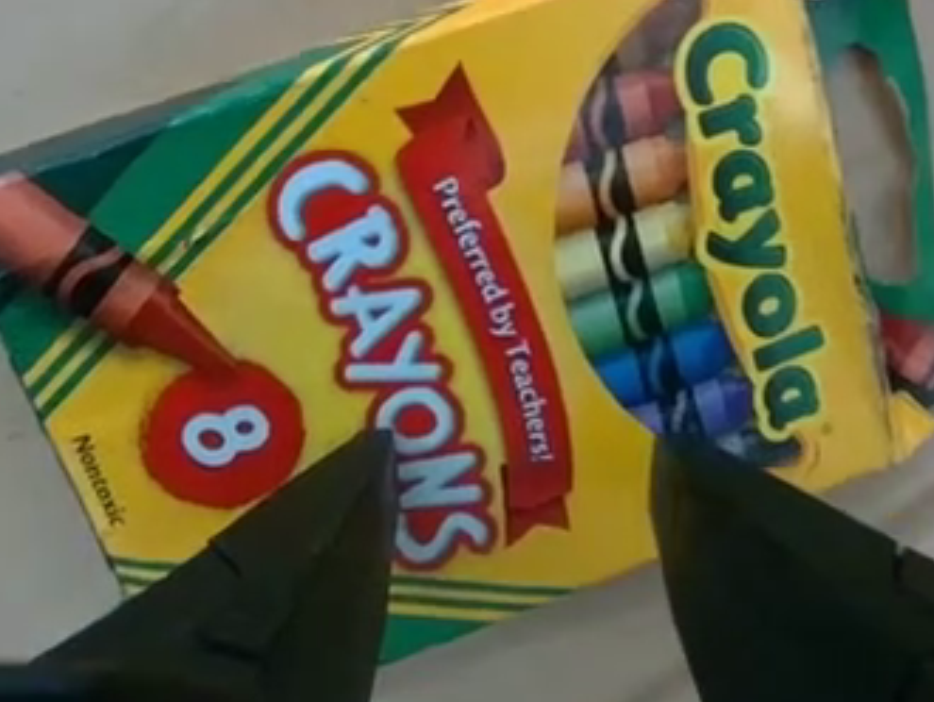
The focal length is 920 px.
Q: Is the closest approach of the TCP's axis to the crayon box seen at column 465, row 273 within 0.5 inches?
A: No.
